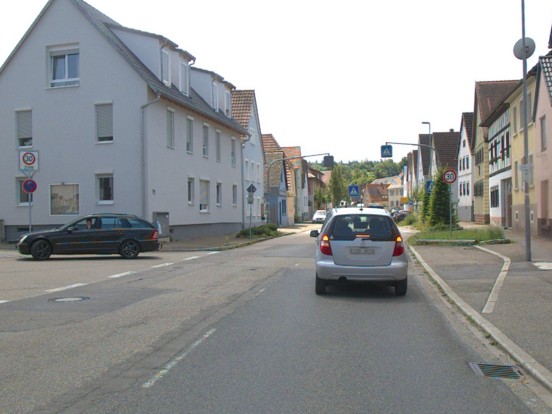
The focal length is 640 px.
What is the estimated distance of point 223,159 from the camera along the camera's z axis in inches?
1570

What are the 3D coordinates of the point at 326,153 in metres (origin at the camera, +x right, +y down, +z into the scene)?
(4.16, -4.17, 52.91)

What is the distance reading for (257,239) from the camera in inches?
1339

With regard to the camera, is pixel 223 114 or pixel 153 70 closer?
pixel 153 70

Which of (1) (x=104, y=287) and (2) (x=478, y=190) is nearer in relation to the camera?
(1) (x=104, y=287)

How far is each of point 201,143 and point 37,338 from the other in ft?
93.4

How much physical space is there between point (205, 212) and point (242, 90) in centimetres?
1544

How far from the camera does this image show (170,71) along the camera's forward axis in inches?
1264

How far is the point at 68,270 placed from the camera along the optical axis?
17073 mm

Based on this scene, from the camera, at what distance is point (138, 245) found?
21.5 metres

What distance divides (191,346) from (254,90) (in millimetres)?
42505

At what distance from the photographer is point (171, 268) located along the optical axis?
59.1 feet

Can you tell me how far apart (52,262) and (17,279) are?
548cm

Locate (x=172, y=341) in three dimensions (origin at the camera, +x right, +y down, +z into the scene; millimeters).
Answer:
(-1219, 1511, 7622)

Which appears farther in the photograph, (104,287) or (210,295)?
(104,287)

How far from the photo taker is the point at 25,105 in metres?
30.9

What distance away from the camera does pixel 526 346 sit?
729 centimetres

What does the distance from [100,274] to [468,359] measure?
37.0 ft

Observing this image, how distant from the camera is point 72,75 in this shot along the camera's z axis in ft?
113

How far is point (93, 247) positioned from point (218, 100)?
22020 millimetres

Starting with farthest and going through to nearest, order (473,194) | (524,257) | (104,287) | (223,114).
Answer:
(473,194) → (223,114) → (524,257) → (104,287)

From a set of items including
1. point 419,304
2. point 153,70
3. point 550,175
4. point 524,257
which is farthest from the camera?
point 153,70

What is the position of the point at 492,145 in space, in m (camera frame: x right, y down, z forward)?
(14.97, -4.03, 43.93)
